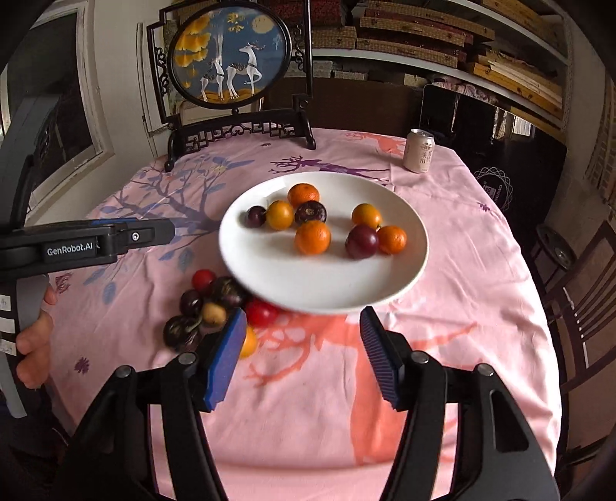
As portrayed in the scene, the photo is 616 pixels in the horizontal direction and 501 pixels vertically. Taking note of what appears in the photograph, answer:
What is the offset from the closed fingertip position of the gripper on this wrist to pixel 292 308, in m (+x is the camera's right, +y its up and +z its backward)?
(-0.012, -0.011, -0.067)

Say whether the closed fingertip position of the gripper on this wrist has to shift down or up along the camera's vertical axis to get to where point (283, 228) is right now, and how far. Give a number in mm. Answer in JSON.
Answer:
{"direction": "up", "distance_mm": 66}

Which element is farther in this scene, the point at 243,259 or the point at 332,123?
the point at 332,123

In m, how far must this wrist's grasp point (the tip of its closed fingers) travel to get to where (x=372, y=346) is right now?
0.044

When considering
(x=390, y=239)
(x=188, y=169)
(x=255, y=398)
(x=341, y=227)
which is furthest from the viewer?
(x=188, y=169)

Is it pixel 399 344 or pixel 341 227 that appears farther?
pixel 341 227

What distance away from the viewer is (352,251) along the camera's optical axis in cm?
26.4

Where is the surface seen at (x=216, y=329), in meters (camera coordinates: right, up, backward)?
(-0.089, -0.078, -0.218)

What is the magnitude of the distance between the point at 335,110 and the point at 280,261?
3.612 ft

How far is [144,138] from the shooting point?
44.84 inches

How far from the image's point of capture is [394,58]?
2.712 feet

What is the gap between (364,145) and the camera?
22.42 inches

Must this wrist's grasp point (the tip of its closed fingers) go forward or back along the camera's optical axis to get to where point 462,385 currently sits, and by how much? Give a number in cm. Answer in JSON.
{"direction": "back", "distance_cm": 6.7}

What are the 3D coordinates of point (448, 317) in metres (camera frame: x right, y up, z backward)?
(0.156, -0.071, -0.216)

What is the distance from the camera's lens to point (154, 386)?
2.43 inches

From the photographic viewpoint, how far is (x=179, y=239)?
31.5 cm

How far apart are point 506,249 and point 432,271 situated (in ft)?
0.539

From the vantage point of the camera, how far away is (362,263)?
0.270 metres

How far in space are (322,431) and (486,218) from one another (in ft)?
1.362

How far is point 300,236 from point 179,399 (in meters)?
0.224

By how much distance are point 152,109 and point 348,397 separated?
169.7 centimetres

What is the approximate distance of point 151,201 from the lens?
406 mm

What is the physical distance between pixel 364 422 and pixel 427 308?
0.137m

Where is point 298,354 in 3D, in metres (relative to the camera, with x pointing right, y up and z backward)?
(-0.006, -0.093, -0.202)

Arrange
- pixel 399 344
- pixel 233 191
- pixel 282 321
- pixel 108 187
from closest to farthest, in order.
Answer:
pixel 399 344
pixel 282 321
pixel 233 191
pixel 108 187

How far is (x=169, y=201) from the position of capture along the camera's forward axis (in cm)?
39.6

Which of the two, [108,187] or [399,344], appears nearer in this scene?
[399,344]
